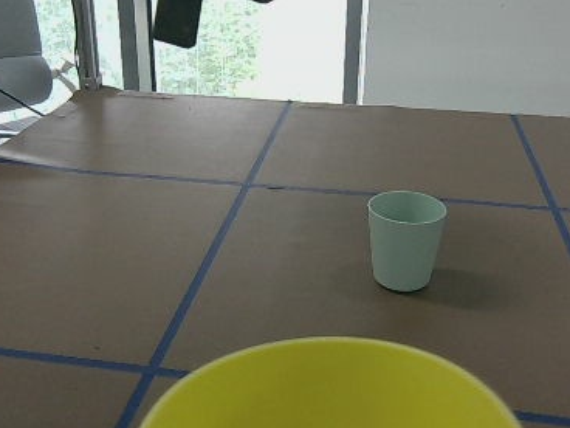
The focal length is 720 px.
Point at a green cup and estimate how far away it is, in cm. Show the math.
Location: (405, 217)
Edge pixels: (389, 289), (411, 191)
Apparent size = sqrt((411 - 389)**2 + (289 - 191)**2) = 100 px
Real size ~ 10.6 cm
Depth = focal length * real size / apparent size = 720 * 10.6 / 100 = 76.3 cm
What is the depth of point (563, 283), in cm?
75.4
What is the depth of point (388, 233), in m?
0.708
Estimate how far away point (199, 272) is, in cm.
76.1
